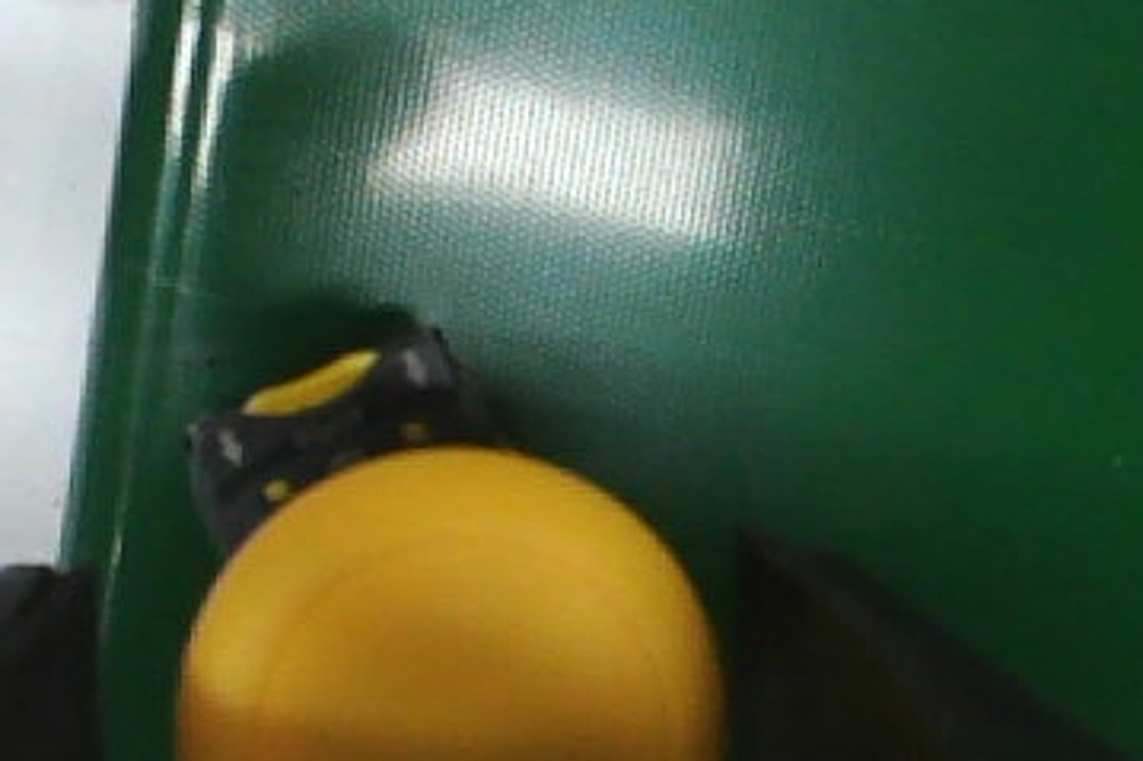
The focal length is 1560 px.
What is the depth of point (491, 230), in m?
0.18
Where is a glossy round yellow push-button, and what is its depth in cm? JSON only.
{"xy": [447, 749], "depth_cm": 10.8}
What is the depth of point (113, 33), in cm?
24.2
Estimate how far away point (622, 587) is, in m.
0.11
